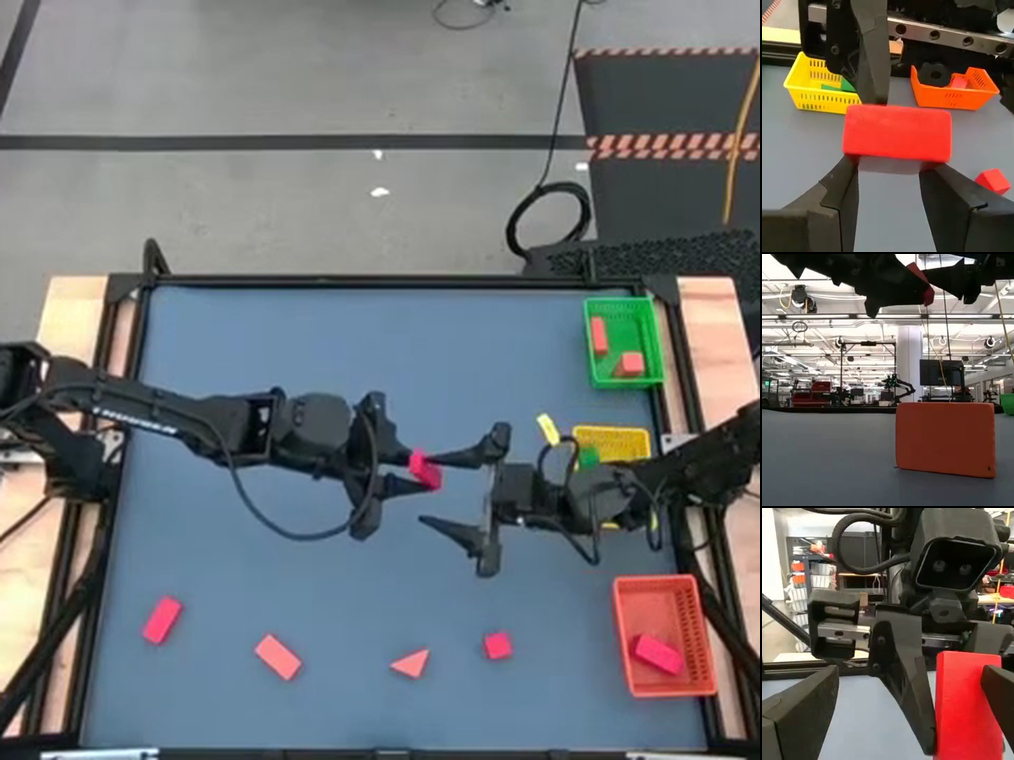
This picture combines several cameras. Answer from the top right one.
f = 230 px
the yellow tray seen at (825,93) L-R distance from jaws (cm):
left 8
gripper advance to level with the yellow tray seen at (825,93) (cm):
26
